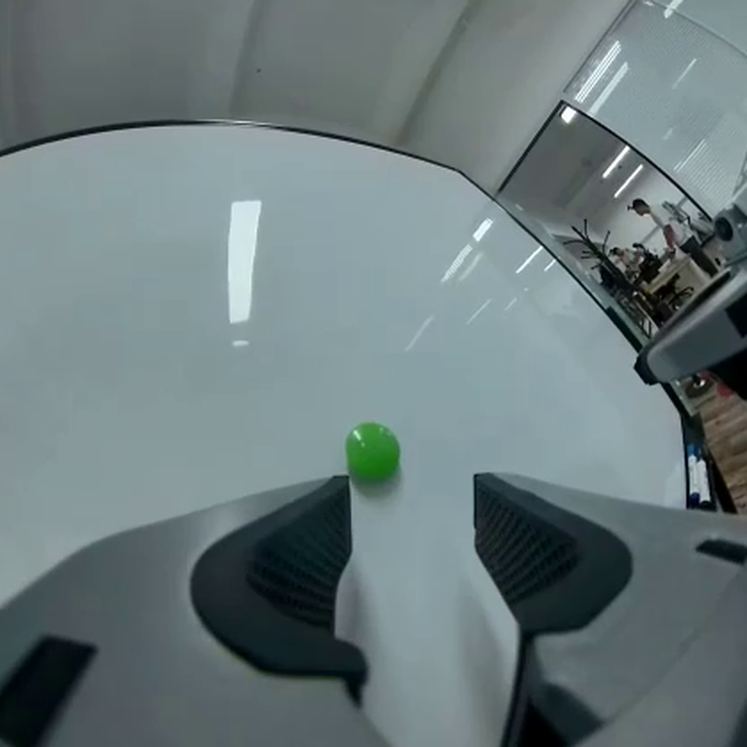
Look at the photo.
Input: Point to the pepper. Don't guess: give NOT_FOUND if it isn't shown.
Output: NOT_FOUND
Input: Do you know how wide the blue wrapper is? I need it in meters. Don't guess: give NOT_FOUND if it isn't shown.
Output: NOT_FOUND
